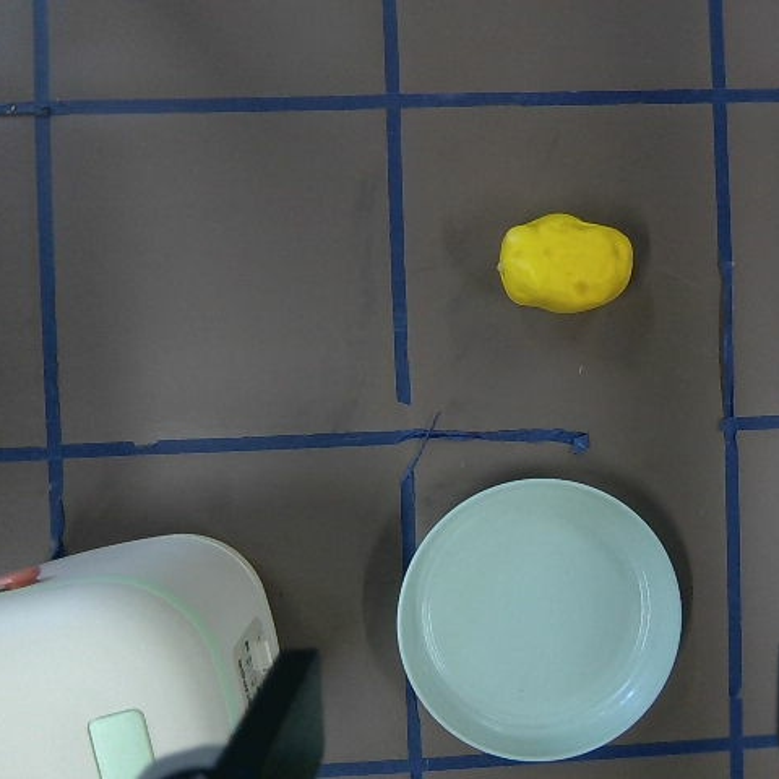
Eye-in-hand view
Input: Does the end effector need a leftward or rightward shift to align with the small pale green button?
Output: left
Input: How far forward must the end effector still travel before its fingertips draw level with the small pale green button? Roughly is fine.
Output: 182 mm more.
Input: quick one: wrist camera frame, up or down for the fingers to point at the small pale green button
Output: Down in the wrist-cam view.
